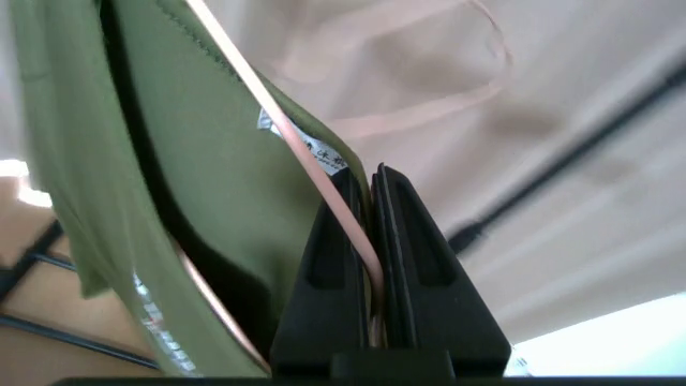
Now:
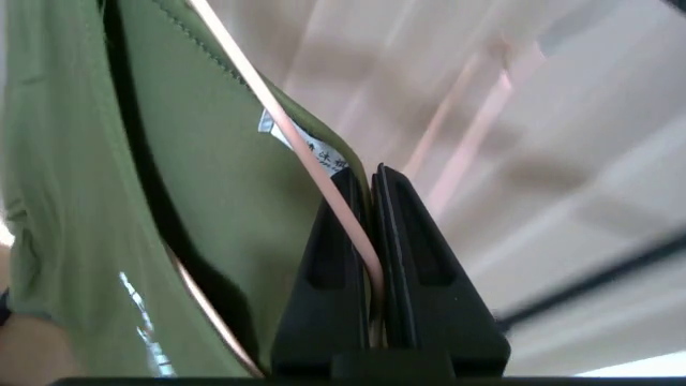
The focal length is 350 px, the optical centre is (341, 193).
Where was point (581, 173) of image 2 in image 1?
[560, 120]
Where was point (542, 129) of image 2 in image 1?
[522, 78]
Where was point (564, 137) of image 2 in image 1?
[542, 87]
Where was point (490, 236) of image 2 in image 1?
[479, 189]
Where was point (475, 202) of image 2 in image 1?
[464, 153]
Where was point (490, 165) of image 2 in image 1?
[475, 115]
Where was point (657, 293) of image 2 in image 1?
[633, 245]
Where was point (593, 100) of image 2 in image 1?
[566, 49]
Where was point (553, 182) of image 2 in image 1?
[534, 133]
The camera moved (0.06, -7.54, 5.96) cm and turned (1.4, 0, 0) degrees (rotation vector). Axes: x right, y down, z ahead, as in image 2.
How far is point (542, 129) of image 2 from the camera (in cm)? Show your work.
Match in image 1: (522, 78)
Lens distortion: small
With the camera's turn undone = (522, 78) rotated by (-1.4, 0, 0) degrees = (521, 87)
Disparity in y = 87 - 129 = -42 px
Pixels from centre = 87 - 193 = -106 px
Depth = (focal length × move down - pixels from centre × move ahead) / disparity = (350 × (-7.54) - (-106) × 5.96) / (-42) = (-2639 - (-631.76)) / (-42) = -2007.24 / (-42) = 47.8 cm
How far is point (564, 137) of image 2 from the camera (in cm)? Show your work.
Match in image 1: (542, 87)
Lens distortion: small
With the camera's turn undone = (542, 87) rotated by (-1.4, 0, 0) degrees = (541, 96)
Disparity in y = 96 - 137 = -41 px
Pixels from centre = 96 - 193 = -97 px
Depth = (focal length × move down - pixels from centre × move ahead) / disparity = (350 × (-7.54) - (-97) × 5.96) / (-41) = (-2639 - (-578.12)) / (-41) = -2060.88 / (-41) = 50.3 cm
